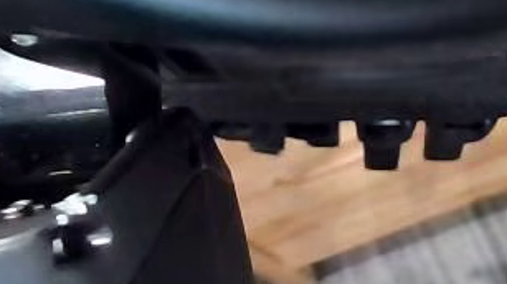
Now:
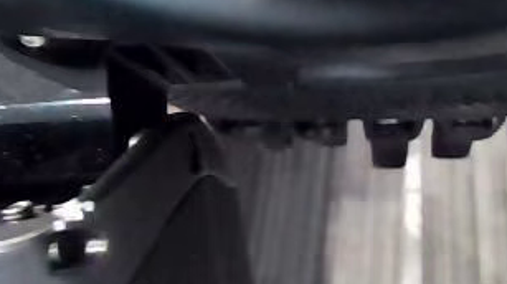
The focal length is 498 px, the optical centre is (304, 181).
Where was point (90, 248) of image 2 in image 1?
moved
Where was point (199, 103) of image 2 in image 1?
on the gripper
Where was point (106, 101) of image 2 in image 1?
moved
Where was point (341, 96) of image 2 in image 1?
on the gripper
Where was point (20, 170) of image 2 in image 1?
on the gripper
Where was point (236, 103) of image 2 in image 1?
on the gripper
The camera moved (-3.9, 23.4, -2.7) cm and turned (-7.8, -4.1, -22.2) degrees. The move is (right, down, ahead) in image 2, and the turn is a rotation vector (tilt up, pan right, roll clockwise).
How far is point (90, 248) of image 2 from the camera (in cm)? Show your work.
Match in image 1: it moved, so can't triangulate
Depth ~ 4.5 cm
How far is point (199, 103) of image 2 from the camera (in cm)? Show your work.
Match in image 1: it moves with the camera, so can't triangulate
Depth ~ 6.5 cm
